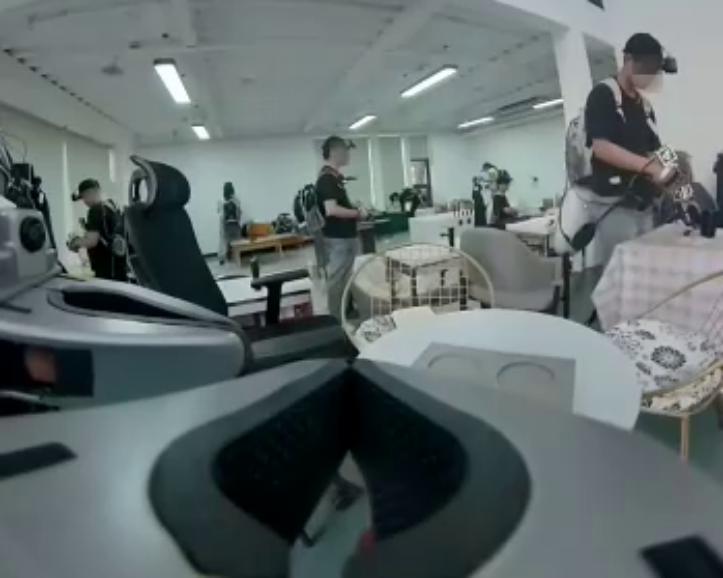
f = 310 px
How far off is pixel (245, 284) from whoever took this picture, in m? I'd say 1.91 meters.
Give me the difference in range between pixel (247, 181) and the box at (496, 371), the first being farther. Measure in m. Roughly 4.66 meters farther from the camera.
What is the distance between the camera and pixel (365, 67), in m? About 3.11 meters from the camera.
